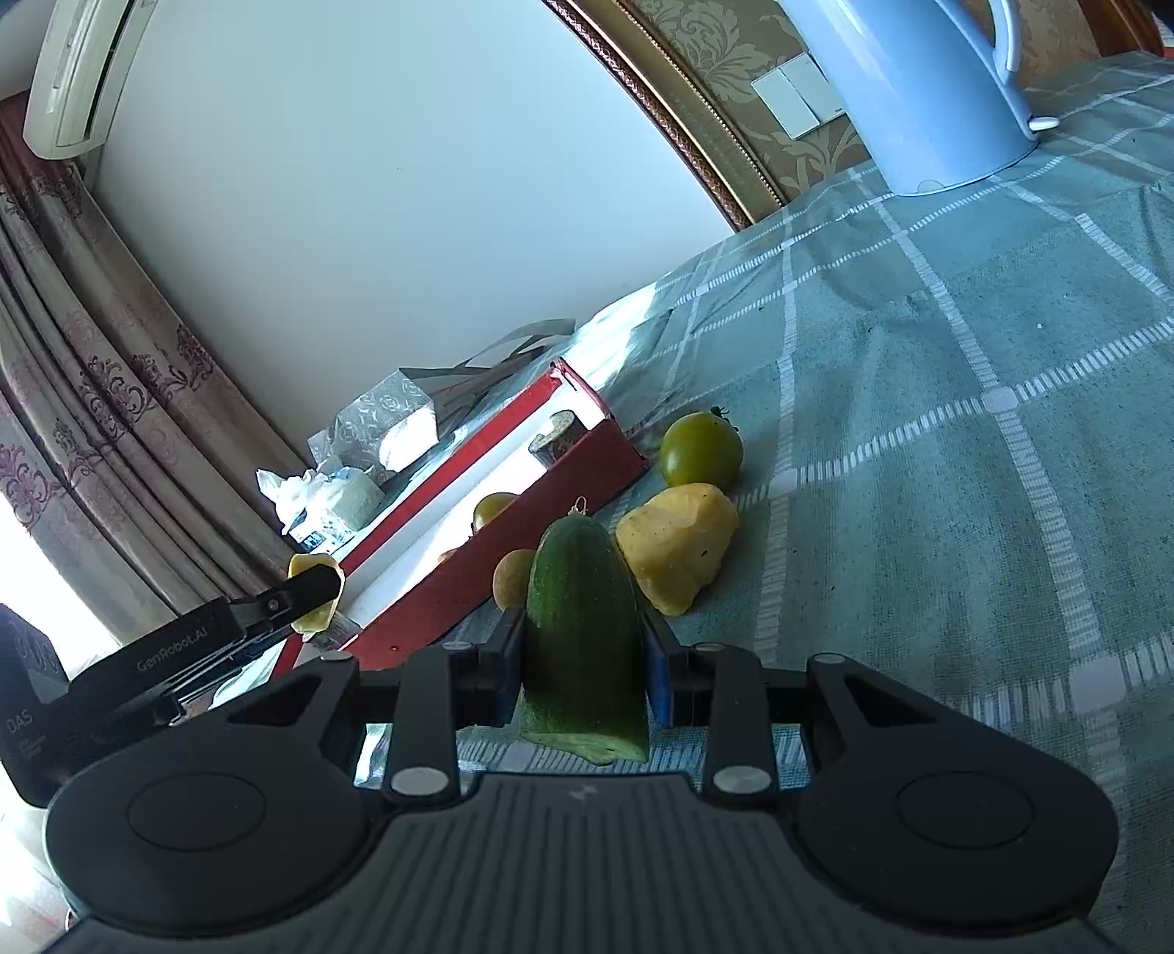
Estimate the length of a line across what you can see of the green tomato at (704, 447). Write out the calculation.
Actual size ≈ 3.4 cm
Endpoints: (660, 444), (743, 451)
Size in the image = √((743 − 660)² + (451 − 444)²) = 83 px
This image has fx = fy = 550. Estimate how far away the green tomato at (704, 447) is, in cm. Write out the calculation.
Distance = focal length × actual size / size in the image = 550 × 3.4 / 83 = 22.5 cm
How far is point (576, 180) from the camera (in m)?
0.70
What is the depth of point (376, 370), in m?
1.09
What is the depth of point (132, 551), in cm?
90.5
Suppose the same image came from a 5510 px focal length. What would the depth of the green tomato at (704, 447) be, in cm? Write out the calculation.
Distance = focal length × actual size / size in the image = 5510 × 3.4 / 83 = 225.7 cm
